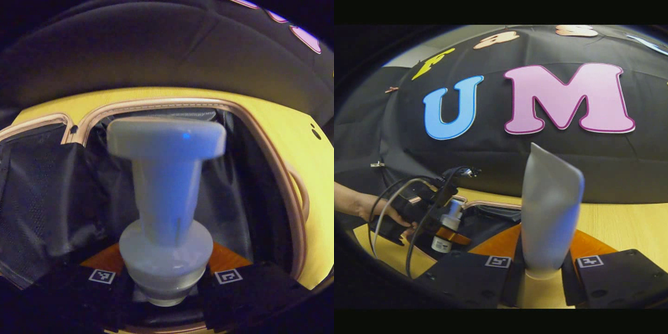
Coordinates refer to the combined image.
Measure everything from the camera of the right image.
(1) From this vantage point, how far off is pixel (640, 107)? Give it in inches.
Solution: 7.9 in.
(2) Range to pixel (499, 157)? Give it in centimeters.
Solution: 48.7 cm.
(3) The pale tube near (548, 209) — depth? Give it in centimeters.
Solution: 6.7 cm.
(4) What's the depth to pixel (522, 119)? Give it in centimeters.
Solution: 39.2 cm.
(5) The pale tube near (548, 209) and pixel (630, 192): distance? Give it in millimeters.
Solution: 492 mm.
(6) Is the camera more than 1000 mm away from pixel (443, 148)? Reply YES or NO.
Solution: NO.
